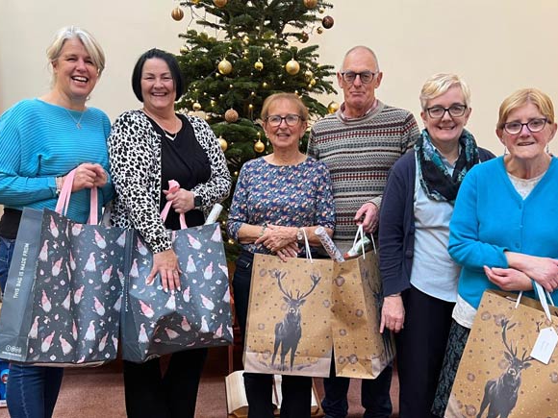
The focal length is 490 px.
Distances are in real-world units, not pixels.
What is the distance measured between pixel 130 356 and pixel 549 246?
49.4 inches

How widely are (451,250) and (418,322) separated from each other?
0.94 feet

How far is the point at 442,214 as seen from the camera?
153cm

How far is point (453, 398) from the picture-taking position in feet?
4.51

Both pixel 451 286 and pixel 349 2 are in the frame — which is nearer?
pixel 451 286

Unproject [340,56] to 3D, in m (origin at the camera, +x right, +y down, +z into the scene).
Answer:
(0.44, -1.10, 3.55)

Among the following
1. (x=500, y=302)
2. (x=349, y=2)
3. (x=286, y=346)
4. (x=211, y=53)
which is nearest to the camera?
(x=500, y=302)

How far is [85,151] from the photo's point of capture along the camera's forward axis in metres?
1.58

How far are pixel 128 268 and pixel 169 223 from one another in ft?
0.67

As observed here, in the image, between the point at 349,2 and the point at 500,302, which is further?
the point at 349,2

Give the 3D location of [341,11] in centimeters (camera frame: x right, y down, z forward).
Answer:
(44, -140, 349)

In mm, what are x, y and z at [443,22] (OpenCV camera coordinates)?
(1193, -1349, 3536)

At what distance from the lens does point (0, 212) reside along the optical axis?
3.25 meters

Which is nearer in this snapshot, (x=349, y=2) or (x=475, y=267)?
(x=475, y=267)

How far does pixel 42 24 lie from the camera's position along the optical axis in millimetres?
3205

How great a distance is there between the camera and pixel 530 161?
1379 millimetres

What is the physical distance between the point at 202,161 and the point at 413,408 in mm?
1073

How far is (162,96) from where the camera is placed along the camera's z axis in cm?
162

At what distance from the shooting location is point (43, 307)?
1362mm

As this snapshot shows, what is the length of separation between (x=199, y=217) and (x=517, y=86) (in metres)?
2.96

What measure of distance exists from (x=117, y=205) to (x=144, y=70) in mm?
450

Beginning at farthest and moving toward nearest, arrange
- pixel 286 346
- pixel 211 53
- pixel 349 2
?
pixel 349 2, pixel 211 53, pixel 286 346

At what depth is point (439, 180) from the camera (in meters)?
1.52
